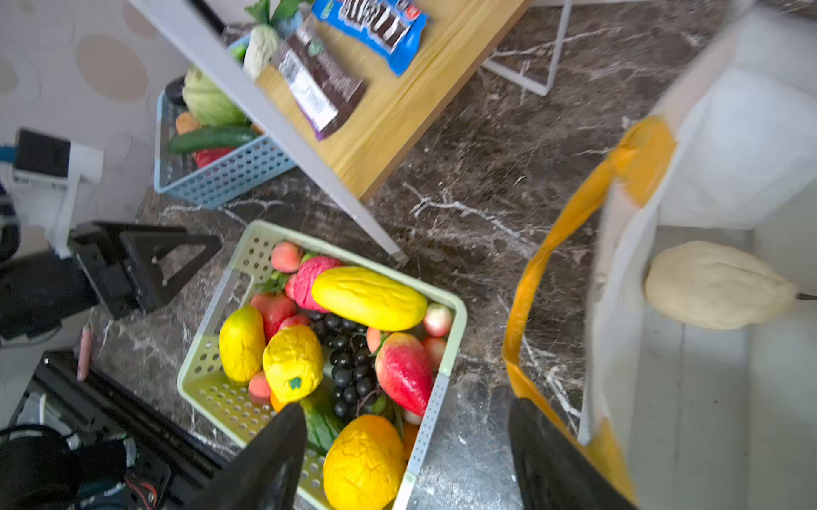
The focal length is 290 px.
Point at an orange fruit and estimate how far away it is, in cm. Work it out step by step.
Position in the image: (364, 466)
Opposite edges: (324, 462), (405, 462)
Size in the image = 405 - 324 = 81 px
Real size ≈ 7.0 cm
Distance from the camera = focal length · real size / size in the image = 290 · 7.0 / 81 = 25.1 cm
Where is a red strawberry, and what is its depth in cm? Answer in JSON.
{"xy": [276, 307], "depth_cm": 36.8}
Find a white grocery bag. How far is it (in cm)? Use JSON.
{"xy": [699, 427], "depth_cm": 25.5}
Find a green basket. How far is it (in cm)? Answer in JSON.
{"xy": [219, 399], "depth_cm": 33.7}
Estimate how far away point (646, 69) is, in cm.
35.2
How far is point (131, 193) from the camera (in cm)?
60.6
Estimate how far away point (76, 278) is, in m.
0.236
